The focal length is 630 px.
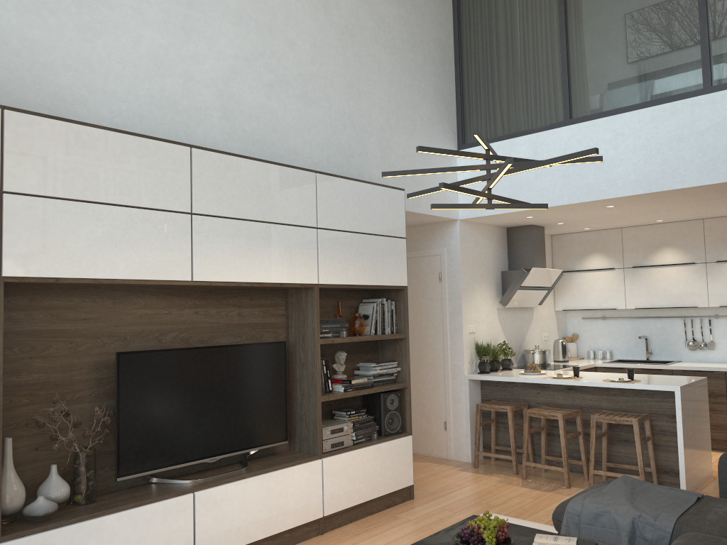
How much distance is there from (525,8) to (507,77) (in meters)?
0.65

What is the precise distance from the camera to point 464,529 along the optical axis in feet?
10.3

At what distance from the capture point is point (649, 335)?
7358 millimetres

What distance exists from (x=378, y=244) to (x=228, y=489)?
6.85 feet

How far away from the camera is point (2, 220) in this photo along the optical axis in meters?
2.89

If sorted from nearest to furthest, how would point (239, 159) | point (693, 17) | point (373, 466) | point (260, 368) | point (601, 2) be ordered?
1. point (239, 159)
2. point (260, 368)
3. point (373, 466)
4. point (693, 17)
5. point (601, 2)

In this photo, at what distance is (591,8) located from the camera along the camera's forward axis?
5.54 m

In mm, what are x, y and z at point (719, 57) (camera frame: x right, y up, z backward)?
(2737, 1651, -4841)

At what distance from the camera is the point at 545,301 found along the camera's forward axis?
764 centimetres

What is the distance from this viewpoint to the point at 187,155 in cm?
363

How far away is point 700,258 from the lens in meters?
6.74

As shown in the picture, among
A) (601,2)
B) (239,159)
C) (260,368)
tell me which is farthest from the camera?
(601,2)

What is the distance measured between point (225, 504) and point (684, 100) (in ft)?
14.7

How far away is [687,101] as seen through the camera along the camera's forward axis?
494 cm

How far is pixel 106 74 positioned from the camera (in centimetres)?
366

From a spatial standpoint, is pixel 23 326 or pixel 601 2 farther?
pixel 601 2

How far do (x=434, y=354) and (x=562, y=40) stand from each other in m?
3.22

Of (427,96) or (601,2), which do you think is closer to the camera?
(601,2)

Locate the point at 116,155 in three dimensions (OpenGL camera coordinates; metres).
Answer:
(-1.30, 0.62, -3.31)

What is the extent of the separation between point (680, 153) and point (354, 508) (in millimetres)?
3698

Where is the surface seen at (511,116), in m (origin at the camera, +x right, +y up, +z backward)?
(1.42, 1.49, -6.03)

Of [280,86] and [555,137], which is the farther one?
[555,137]

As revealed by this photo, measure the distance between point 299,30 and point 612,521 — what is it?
12.9 feet
